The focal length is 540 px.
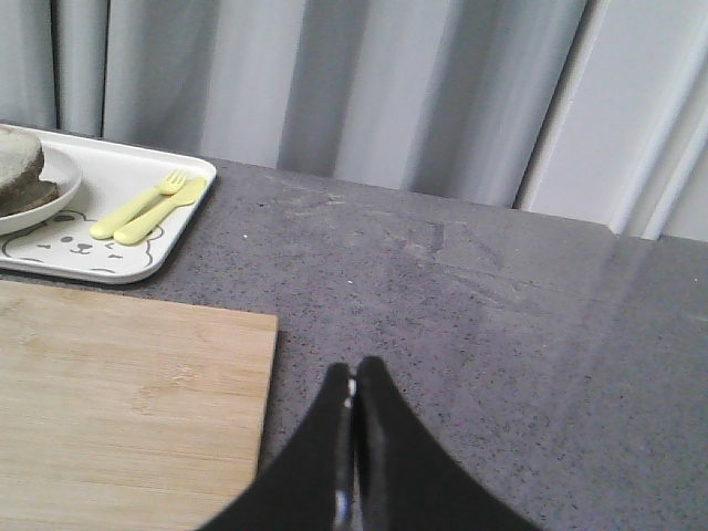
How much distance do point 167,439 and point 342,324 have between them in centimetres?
17.9

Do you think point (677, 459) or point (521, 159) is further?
point (521, 159)

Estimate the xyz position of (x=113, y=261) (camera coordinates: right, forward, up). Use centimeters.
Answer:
(-19.6, 45.3, -0.7)

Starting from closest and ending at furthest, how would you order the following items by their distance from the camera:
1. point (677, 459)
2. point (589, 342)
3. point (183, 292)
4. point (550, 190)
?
point (677, 459), point (183, 292), point (589, 342), point (550, 190)

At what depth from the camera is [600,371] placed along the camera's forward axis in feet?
1.48

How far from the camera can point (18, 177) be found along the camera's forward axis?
44.8cm

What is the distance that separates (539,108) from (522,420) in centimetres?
43.3

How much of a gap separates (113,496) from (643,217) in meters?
0.70

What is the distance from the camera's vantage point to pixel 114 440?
11.29 inches

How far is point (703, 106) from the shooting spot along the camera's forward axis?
0.65 meters

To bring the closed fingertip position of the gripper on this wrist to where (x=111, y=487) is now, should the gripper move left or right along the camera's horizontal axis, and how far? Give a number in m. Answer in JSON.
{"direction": "left", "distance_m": 0.118}

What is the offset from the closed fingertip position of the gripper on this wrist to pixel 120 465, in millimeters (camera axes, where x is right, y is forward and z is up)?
(-118, 158, -74)

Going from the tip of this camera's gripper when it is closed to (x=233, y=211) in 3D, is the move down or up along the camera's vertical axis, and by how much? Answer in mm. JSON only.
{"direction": "up", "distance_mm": 76}

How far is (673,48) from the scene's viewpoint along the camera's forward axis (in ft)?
2.06

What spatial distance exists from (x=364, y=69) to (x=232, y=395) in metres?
0.48

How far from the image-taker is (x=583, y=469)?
0.35 metres

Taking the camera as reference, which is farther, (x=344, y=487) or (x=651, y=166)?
(x=651, y=166)

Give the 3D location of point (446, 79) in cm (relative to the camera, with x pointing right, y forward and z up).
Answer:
(11.7, 67.1, 21.3)

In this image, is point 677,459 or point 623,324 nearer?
point 677,459

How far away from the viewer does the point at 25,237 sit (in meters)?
0.46

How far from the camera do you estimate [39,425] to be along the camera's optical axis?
28.7 cm

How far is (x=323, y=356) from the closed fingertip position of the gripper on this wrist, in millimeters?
290

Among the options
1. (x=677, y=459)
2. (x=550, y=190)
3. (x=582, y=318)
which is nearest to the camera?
(x=677, y=459)

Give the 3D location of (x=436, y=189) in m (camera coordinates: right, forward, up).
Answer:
(0.118, 0.750, 0.087)

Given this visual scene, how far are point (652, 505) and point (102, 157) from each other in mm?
611

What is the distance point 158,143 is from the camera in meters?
0.74

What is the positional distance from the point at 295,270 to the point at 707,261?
0.54 meters
